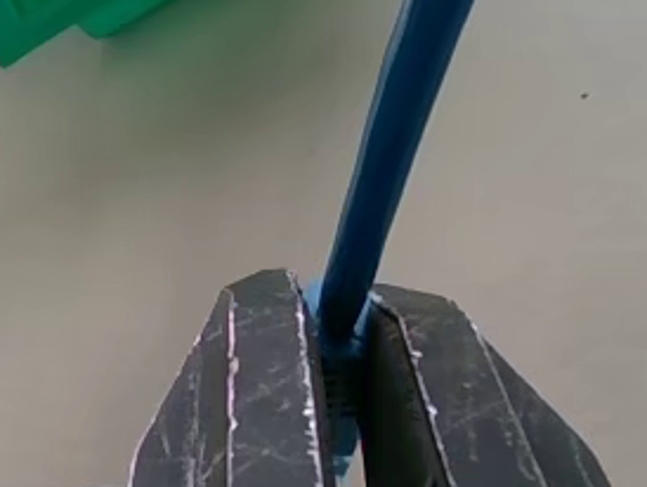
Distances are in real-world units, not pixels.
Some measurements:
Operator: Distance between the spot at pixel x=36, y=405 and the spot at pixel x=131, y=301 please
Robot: Around 1.3 inches
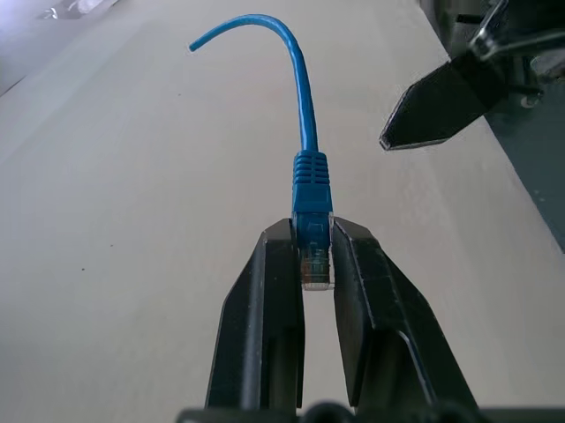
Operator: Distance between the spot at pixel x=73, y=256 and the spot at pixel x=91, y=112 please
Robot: Around 5.9 inches
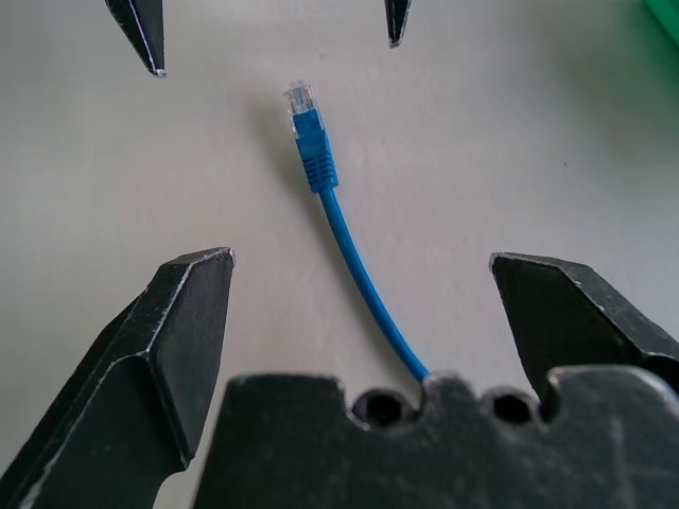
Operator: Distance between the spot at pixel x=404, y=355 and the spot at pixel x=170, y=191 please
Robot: Around 4.0 inches
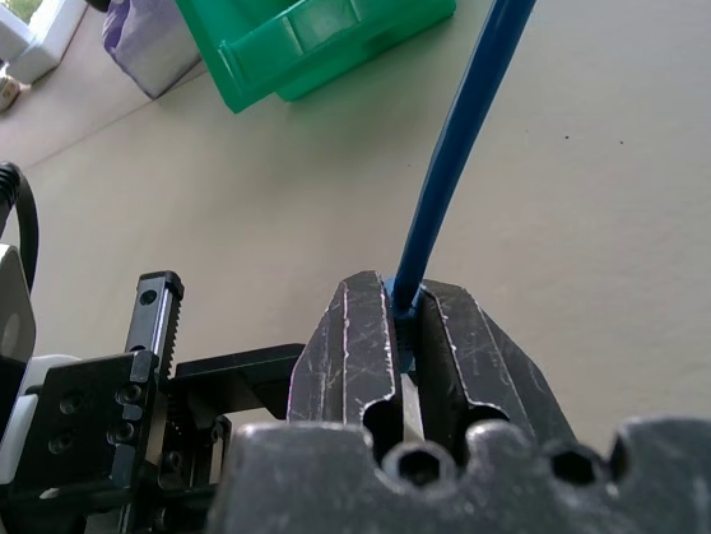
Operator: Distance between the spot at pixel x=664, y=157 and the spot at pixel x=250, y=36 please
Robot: Around 7.1 inches
